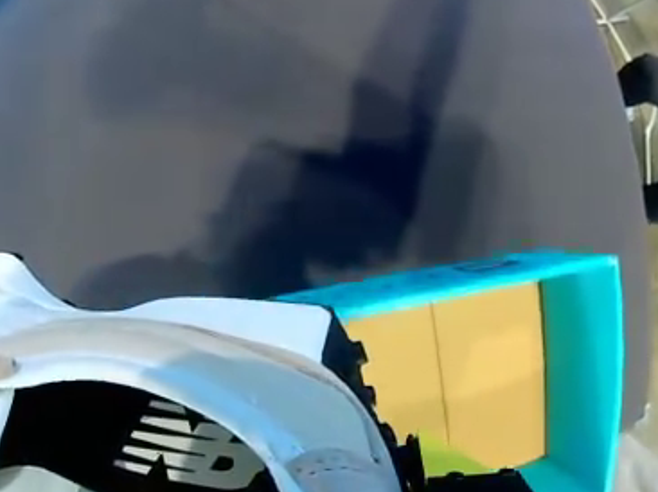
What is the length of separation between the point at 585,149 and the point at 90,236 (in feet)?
2.091

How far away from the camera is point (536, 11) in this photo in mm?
423

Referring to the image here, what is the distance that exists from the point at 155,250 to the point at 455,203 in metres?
0.338

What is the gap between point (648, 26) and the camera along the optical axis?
1278mm

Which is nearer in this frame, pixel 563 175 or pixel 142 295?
pixel 142 295

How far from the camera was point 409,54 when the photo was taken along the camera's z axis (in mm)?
409

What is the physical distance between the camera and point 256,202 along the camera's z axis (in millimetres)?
397

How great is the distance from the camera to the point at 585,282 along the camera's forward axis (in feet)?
1.062

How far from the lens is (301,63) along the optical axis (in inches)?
15.80

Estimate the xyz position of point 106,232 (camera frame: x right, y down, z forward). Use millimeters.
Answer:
(-258, -23, 386)

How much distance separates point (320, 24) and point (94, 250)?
36.9cm

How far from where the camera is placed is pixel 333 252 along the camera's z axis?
0.402 metres

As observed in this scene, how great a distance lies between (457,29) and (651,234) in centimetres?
162.1

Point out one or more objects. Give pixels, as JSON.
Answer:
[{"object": "sneaker", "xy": [88, 372]}]

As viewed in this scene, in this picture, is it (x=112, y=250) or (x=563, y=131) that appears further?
(x=563, y=131)

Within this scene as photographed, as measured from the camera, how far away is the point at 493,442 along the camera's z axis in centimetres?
40.4

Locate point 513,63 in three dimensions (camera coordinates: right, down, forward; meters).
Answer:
(0.229, -0.250, 0.418)
